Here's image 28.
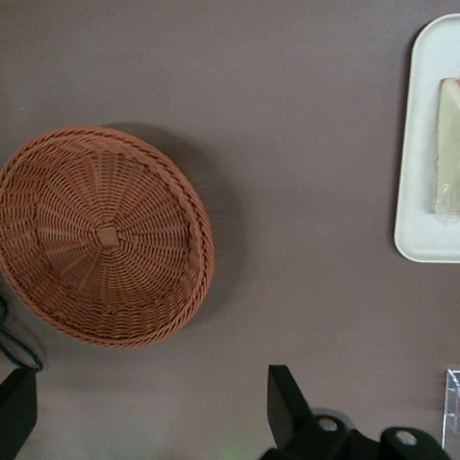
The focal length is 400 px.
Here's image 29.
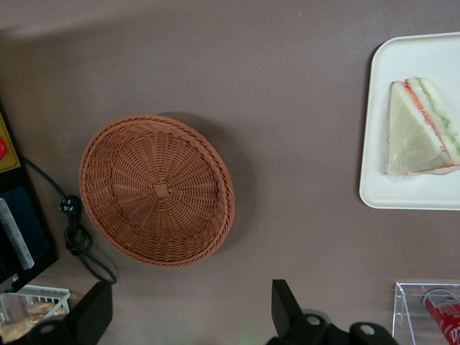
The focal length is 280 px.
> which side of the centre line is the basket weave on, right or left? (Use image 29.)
left
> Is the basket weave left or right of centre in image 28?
left
